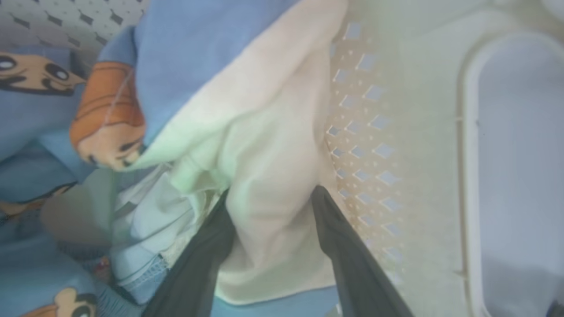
[request] How far does the surface at (x=522, y=266) sit from the surface at (x=485, y=213)?
(A) 146 mm
(B) 45 mm
(C) 25 mm
(D) 81 mm
[reply] A
[request] Give the depth of the surface at (x=510, y=157) relative to the camera.
(A) 355 mm
(B) 182 mm
[reply] A
[request] Can you tell how far the surface at (x=485, y=213) is from the camera?
(A) 711 mm
(B) 1479 mm
(C) 342 mm
[reply] C
[request] Estimate the true distance between the surface at (x=510, y=157) and the surface at (x=501, y=197).
(A) 324 mm
(B) 693 mm
(C) 71 mm
(D) 151 mm
[reply] C
[request] depth of the surface at (x=522, y=266)
(A) 512 mm
(B) 258 mm
(C) 363 mm
(D) 723 mm
[reply] C
